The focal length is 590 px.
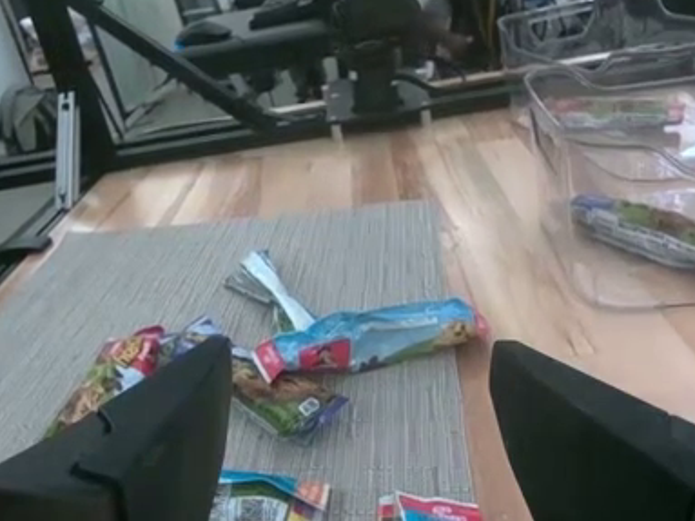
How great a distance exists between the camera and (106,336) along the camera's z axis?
407mm

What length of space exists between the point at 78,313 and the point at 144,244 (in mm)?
111

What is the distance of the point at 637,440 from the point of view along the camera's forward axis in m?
0.071

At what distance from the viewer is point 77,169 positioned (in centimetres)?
67.2

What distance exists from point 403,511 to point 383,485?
32mm

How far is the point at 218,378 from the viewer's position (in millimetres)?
92

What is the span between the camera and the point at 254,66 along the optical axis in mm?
1130

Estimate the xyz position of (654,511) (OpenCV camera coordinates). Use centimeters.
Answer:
(3.4, 2.8, 6.7)

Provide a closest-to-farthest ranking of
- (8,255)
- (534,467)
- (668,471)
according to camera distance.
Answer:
(668,471)
(534,467)
(8,255)

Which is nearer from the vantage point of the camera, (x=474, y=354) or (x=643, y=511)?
(x=643, y=511)

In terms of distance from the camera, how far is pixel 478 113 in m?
0.713

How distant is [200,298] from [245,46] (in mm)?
802

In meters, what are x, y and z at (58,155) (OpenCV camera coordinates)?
(-0.339, -0.124, 0.666)

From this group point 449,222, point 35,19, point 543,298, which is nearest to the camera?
point 543,298

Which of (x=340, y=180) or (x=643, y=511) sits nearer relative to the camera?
(x=643, y=511)

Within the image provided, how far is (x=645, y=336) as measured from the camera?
334 millimetres

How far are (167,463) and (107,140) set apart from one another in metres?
0.732

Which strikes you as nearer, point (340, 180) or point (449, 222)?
point (449, 222)

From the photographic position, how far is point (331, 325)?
1.087 feet

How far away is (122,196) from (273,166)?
0.581 feet

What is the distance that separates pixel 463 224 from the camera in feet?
1.566

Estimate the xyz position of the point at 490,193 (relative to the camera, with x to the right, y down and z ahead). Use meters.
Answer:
(0.123, -0.058, 0.520)

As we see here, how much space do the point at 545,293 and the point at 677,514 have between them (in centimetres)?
33.1
